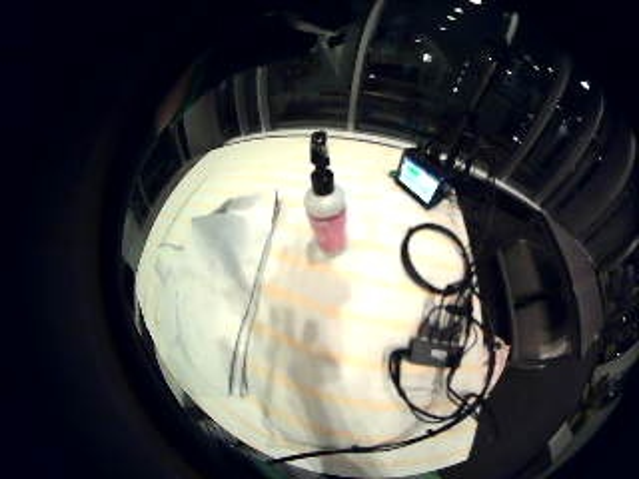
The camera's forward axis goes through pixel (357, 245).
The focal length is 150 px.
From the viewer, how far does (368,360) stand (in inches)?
7.11

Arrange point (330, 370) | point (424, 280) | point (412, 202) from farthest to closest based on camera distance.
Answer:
point (412, 202) → point (424, 280) → point (330, 370)

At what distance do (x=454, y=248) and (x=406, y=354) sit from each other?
0.220 metres

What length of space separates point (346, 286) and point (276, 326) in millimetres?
128

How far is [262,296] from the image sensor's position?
0.214 m

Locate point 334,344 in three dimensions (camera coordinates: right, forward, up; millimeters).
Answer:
(-33, 191, -144)

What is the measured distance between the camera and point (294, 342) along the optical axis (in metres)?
0.188

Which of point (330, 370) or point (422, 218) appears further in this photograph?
point (422, 218)

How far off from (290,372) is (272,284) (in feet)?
0.469

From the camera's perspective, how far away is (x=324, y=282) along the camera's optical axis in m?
0.237

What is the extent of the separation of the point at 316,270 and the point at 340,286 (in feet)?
0.160

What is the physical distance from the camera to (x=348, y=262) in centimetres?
25.7

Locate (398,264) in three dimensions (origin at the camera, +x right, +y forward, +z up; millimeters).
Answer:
(72, 258, -34)

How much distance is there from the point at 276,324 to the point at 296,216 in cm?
20.7

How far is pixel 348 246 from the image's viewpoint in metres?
0.272

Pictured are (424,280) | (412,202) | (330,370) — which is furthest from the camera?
(412,202)

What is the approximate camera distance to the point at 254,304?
0.670ft

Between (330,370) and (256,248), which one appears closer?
(330,370)

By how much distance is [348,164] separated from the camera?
0.397 metres

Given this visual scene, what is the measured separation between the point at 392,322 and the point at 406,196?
279 millimetres

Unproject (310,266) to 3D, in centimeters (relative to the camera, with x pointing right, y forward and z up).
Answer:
(-7.9, 24.9, -3.7)

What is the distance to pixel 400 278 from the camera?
24.5cm

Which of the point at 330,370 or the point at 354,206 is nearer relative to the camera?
the point at 330,370
